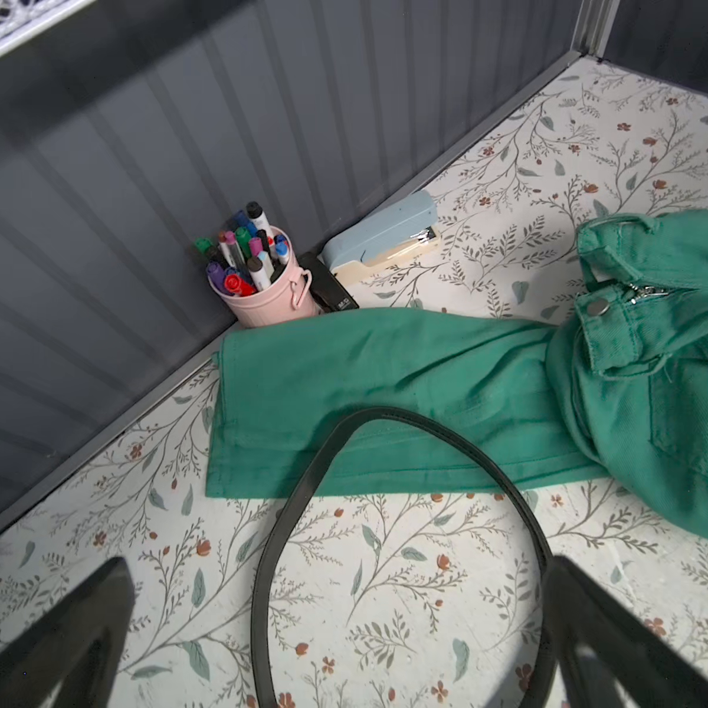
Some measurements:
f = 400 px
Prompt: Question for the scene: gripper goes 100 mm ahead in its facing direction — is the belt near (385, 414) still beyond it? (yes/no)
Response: yes

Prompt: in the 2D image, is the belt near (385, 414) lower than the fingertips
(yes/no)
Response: no

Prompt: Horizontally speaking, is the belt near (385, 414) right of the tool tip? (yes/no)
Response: yes

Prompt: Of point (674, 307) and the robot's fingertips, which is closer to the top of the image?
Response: point (674, 307)

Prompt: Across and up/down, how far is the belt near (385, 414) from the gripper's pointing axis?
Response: right 53 mm; down 148 mm

